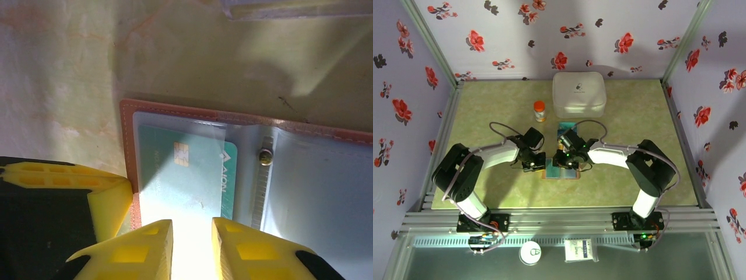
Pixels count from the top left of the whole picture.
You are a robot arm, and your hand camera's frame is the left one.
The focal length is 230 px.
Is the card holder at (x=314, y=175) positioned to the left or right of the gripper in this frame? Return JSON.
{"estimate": "right"}
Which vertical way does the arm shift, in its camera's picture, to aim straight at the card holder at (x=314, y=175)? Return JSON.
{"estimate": "up"}
